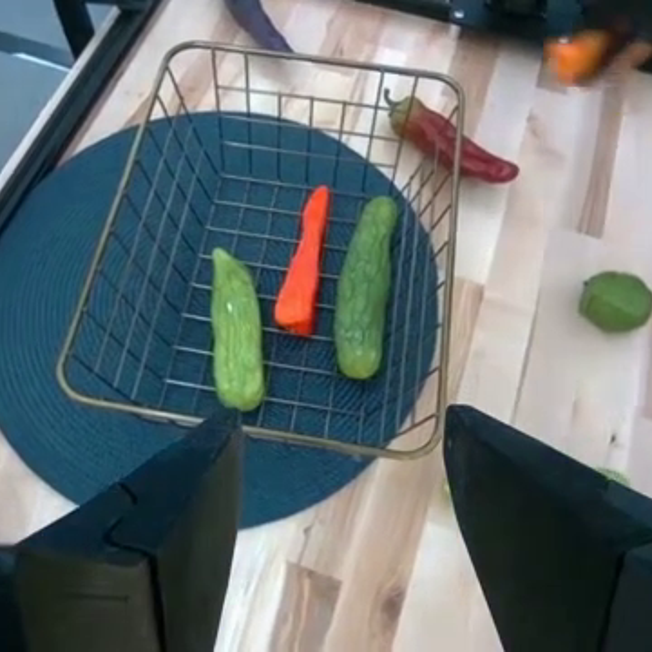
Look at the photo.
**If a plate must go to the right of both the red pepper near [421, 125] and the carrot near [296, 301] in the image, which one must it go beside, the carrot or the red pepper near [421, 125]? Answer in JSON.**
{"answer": "the red pepper"}

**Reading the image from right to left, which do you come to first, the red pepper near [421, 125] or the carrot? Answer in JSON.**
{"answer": "the red pepper"}

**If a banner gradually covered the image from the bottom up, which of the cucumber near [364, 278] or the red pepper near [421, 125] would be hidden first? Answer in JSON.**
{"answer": "the cucumber"}

